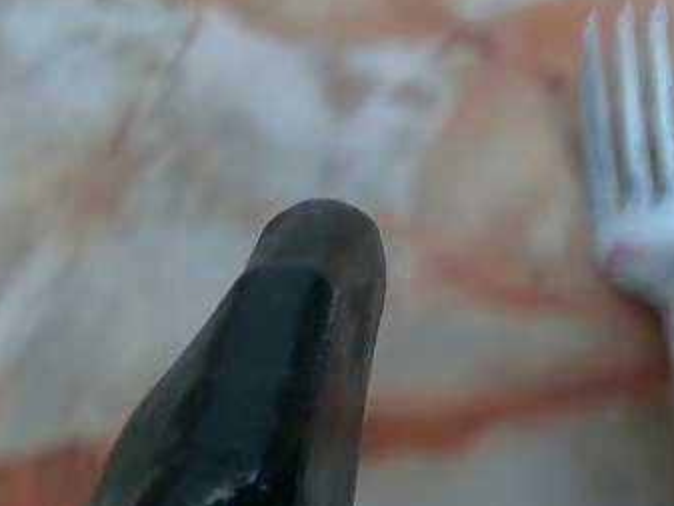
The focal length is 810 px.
how far away is the spot at (181, 277) from the camera in this shot
Reply in plain English.
=> Approximately 16cm.
Verify: the spot at (3, 63) has smaller depth from the camera than the spot at (83, 377). (yes/no)
=> no
Is it the spot at (607, 159) or the spot at (143, 113) that's farther from the camera? Reply in plain English.
=> That would be the spot at (143, 113).
Where along the depth axis is the spot at (119, 265), counting from the camera? Reply in plain English.
=> Roughly 17cm from the viewpoint.
how far away is the spot at (79, 413) from the camera in this shot
Reply in plain English.
=> About 15cm from the camera.
Determine the distance from the spot at (83, 377) to the spot at (607, 159). Reply in plain English.
=> My estimate is 10cm.
